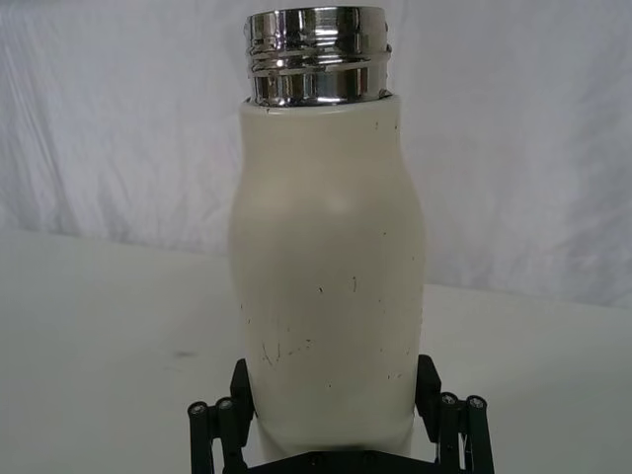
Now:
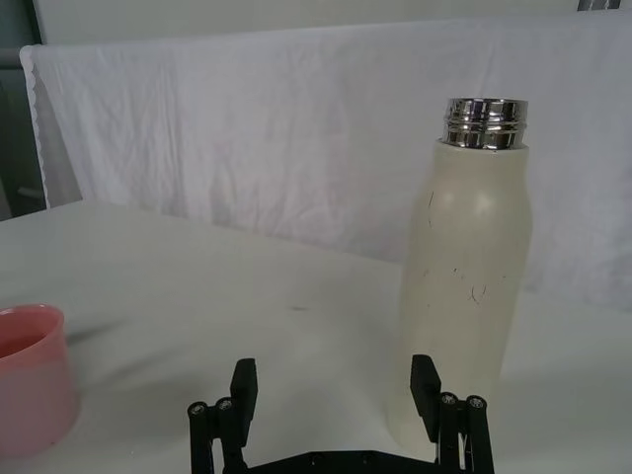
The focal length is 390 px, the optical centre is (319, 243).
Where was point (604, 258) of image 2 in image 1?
[561, 239]
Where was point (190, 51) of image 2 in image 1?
[37, 21]
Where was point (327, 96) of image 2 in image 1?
[214, 67]
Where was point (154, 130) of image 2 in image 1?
[16, 128]
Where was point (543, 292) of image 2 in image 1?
[495, 285]
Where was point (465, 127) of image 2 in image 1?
[279, 65]
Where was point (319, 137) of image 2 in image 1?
[213, 121]
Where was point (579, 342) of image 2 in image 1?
[541, 357]
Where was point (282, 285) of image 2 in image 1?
[170, 319]
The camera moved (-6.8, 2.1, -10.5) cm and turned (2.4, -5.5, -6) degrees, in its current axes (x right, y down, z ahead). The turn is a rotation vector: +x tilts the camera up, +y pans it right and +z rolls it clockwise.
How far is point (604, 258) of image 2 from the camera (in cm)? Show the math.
Match in image 1: (561, 239)
Lens distortion: small
Corrected for the turn = (561, 239) rotated by (-2.4, 5.5, 6) degrees = (615, 285)
Shift in y = 285 - 258 = 27 px
Pixels from centre = 285 - 243 = 42 px
Depth = (focal length * move down - pixels from centre * move ahead) / shift = (390 * 2.1 - 42 * (-10.5)) / 27 = (819 - (-441)) / 27 = 1260 / 27 = 46.7 cm
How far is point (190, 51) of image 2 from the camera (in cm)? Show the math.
Match in image 1: (37, 21)
Lens distortion: small
Corrected for the turn = (37, 21) rotated by (-2.4, 5.5, 6) degrees = (117, 30)
Shift in x = 117 - 190 = -73 px
Pixels from centre = 117 - 319 = -202 px
Depth = (focal length * move right - pixels from centre * move ahead) / shift = (390 * (-6.8) - (-202) * (-10.5)) / (-73) = (-2652 - 2121) / (-73) = -4773 / (-73) = 65.4 cm
